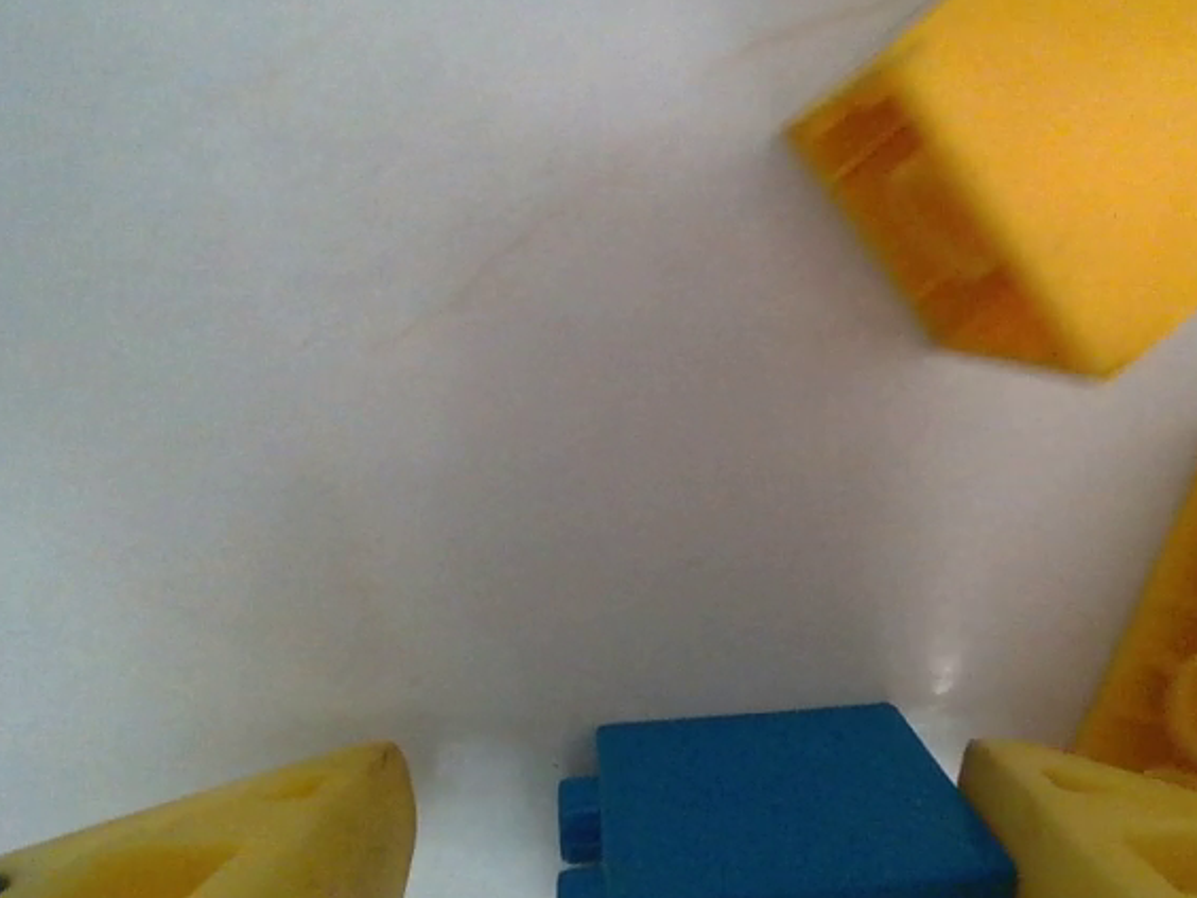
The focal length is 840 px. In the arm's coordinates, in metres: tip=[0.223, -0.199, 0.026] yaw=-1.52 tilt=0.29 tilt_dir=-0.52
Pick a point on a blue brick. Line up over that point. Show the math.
Blue brick: pixel (786, 837)
Where the gripper would land: (683, 784)
Error right in the image: about 0.008 m
Error up in the image: about 0.003 m
Image right, in the arm's axes = (cos(yaw), sin(yaw)) = (cos(-1.52), sin(-1.52)) = (0.051, -0.999)
Image up, in the arm's axes = (-sin(yaw), cos(yaw)) = (0.999, 0.051)
Move = error right * image right + error up * image up = 0.008 * (0.051, -0.999) + 0.003 * (0.999, 0.051) = (0.003, -0.008) m
Target = tip + move = (0.223, -0.199) + (0.003, -0.008) = (0.226, -0.207) m
Length of the move = sqrt(0.003^2 + (-0.008)^2) = 0.009 m
Lined up to begin with (within 0.02 m)? 0.009 < 0.02, so yes
